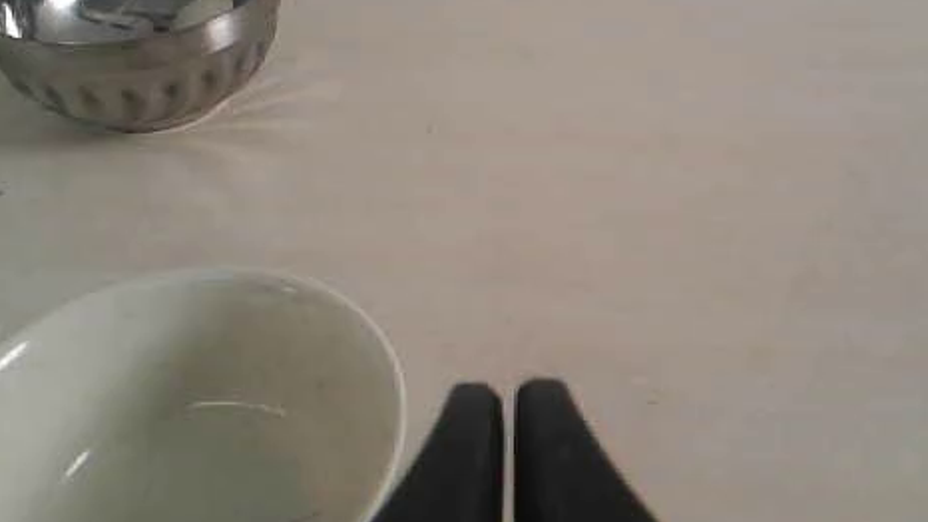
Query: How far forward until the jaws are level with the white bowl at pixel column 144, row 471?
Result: 15.7 cm.
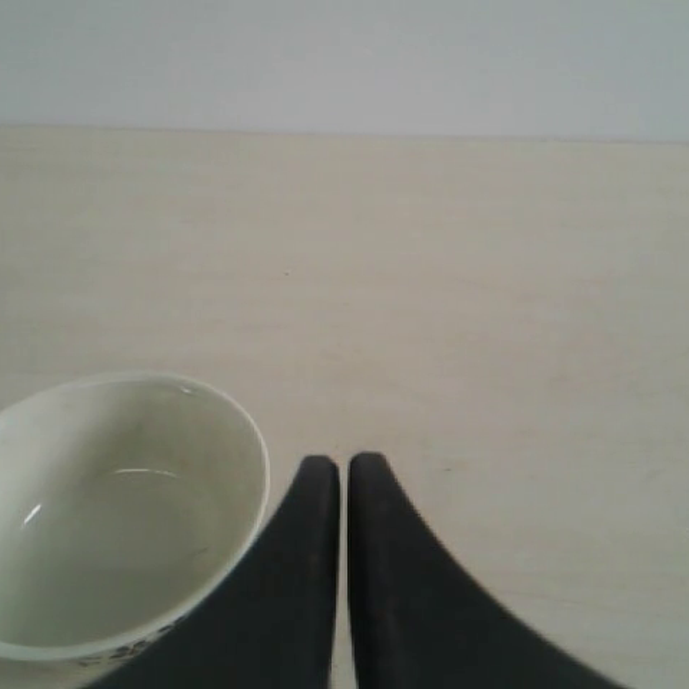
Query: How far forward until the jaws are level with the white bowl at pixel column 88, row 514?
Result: 15.9 cm.
